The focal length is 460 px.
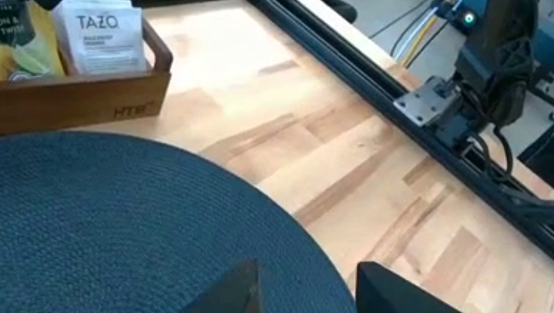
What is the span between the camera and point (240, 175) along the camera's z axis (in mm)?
436

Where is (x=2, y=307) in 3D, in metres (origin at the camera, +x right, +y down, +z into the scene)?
(-0.163, 0.089, 0.263)

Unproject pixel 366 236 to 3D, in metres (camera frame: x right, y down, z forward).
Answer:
(0.087, 0.079, 0.448)

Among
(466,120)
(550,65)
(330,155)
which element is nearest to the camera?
(330,155)

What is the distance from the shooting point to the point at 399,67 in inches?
30.04

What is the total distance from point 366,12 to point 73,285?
3256mm

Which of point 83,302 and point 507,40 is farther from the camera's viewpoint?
point 507,40

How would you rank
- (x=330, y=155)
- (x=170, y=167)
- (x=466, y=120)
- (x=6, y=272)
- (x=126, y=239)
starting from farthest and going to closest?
(x=466, y=120) → (x=330, y=155) → (x=170, y=167) → (x=126, y=239) → (x=6, y=272)

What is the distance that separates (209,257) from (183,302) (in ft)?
0.146

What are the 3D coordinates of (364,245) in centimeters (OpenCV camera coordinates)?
(8.4, 8.5, 43.9)

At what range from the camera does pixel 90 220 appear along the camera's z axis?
330 millimetres

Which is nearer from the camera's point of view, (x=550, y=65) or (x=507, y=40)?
(x=507, y=40)

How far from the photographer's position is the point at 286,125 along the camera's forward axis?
52.6 cm

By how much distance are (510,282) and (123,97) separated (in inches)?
17.32

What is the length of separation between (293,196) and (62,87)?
0.221 metres

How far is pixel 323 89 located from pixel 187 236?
1.073 ft

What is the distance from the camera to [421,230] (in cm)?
49.2

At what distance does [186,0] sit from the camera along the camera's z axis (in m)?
0.624

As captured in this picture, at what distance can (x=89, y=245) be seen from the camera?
12.45 inches

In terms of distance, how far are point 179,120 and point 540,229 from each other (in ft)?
1.477

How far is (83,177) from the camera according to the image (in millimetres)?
354

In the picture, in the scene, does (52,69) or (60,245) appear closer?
(60,245)

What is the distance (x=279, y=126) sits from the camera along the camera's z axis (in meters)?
0.518
